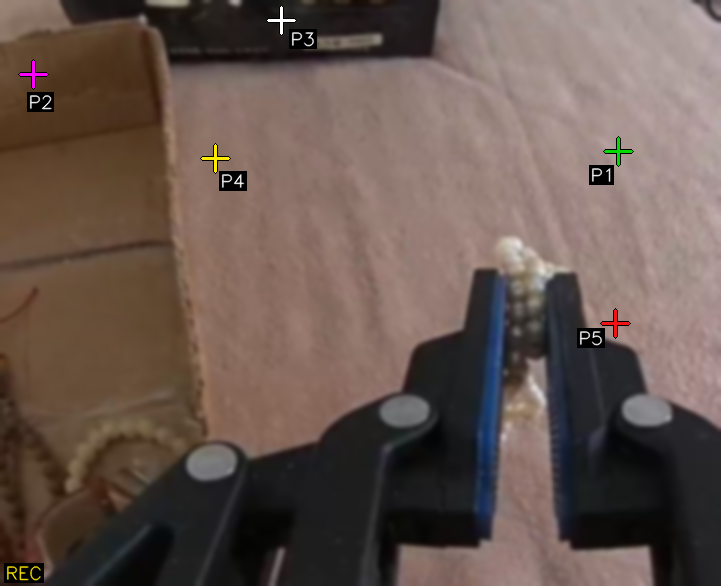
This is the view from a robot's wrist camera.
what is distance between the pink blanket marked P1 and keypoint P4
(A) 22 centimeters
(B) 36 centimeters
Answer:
A
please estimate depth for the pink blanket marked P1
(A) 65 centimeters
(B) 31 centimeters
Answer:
B
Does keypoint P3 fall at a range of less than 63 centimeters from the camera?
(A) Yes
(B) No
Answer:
A
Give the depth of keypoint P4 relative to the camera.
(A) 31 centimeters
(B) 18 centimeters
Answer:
A
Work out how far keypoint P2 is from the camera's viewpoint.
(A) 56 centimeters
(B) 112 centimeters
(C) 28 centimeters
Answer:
C
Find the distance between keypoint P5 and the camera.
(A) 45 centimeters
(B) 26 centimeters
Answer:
B
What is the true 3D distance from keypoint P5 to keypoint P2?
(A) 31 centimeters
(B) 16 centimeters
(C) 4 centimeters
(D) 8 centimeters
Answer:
A
